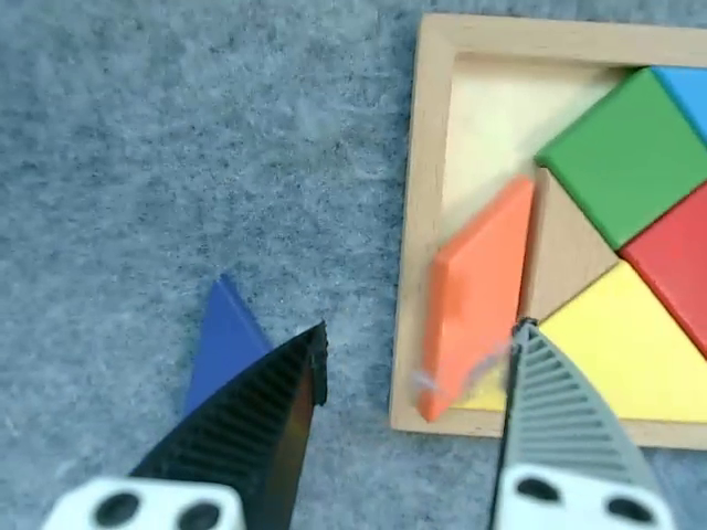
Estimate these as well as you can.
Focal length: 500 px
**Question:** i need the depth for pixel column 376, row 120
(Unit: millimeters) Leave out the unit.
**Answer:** 147

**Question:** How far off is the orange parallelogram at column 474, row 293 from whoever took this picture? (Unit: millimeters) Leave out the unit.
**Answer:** 141

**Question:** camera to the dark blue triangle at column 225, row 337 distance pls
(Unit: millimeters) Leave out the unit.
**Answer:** 149

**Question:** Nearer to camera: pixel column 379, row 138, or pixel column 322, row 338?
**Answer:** pixel column 322, row 338

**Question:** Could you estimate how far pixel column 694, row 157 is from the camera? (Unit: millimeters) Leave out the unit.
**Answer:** 136

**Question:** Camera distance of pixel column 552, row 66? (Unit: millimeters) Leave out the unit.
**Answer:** 137

